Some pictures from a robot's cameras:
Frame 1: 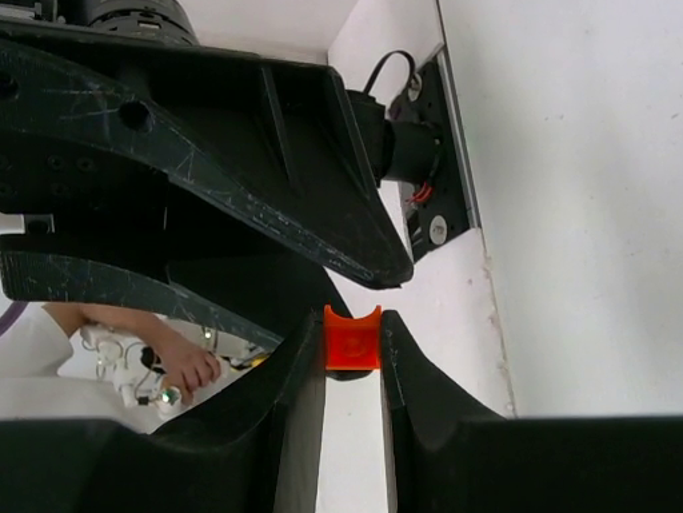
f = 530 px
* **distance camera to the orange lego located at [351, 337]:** 137 mm
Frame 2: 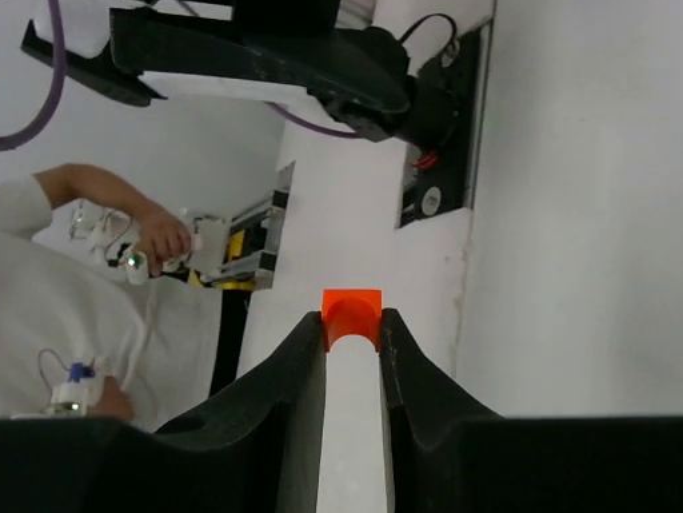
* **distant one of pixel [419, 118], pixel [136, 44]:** pixel [419, 118]
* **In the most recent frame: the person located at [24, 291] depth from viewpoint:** 976 mm
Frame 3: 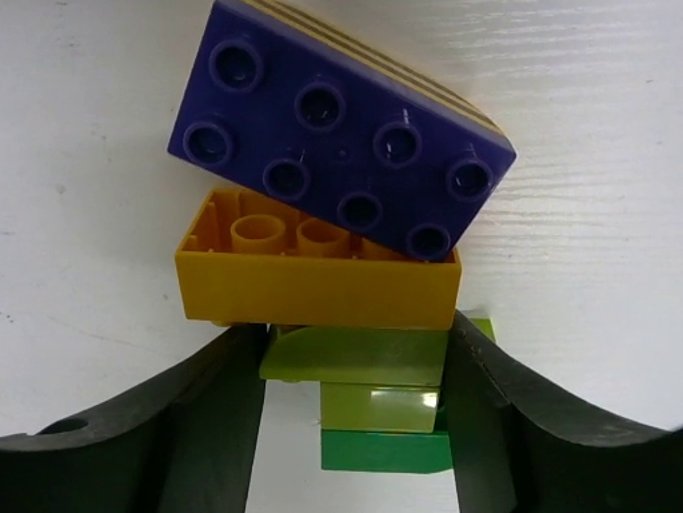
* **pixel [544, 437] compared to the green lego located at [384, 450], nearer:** pixel [544, 437]
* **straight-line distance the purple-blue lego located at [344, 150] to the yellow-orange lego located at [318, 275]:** 29 mm
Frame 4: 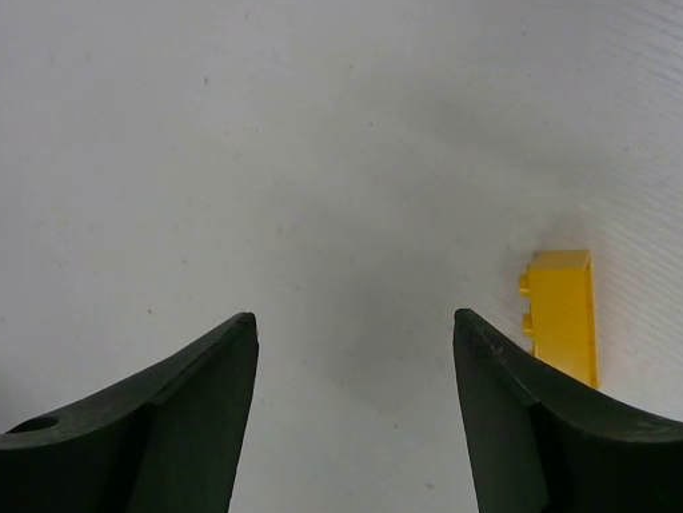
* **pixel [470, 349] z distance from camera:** 121 mm
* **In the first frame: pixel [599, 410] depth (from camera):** 361 mm
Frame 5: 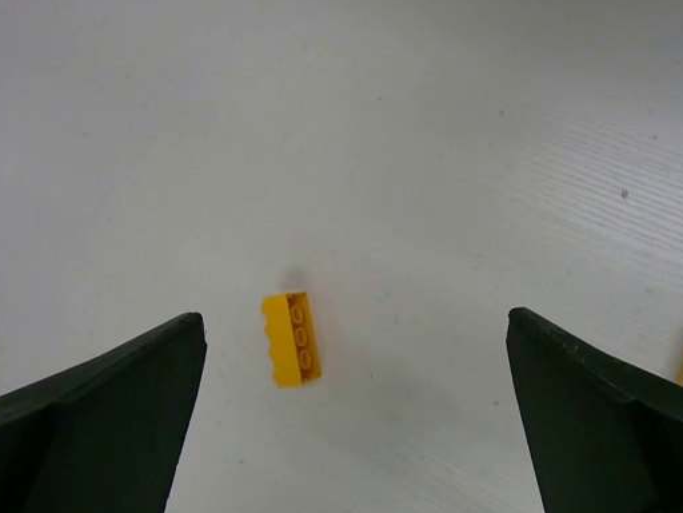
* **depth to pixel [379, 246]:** 370 mm
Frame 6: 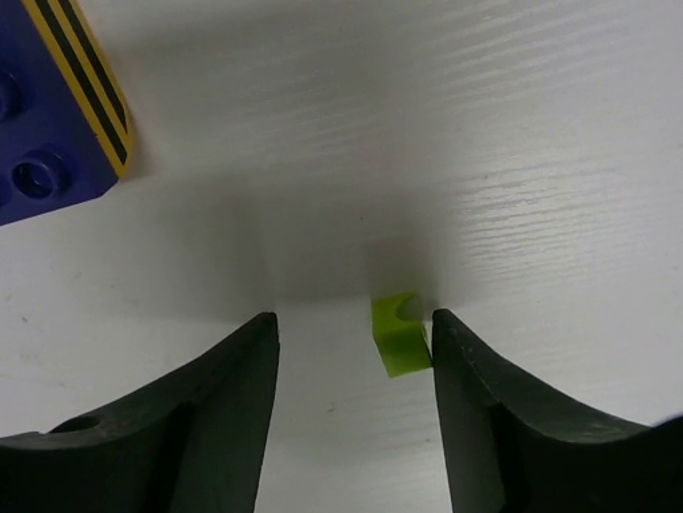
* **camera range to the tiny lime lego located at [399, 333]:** 144 mm
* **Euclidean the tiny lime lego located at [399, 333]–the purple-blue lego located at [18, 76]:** 102 mm
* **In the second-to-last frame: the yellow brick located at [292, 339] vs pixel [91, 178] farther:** pixel [91, 178]
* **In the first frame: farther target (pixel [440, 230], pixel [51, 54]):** pixel [440, 230]
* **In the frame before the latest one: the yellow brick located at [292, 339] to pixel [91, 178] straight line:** 256 mm
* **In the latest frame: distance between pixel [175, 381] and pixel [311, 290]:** 59 mm
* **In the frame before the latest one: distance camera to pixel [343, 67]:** 384 mm
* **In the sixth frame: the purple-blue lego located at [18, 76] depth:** 95 mm
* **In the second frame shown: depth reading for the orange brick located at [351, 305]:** 142 mm
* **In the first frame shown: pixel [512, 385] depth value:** 443 mm
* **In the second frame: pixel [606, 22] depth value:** 382 mm
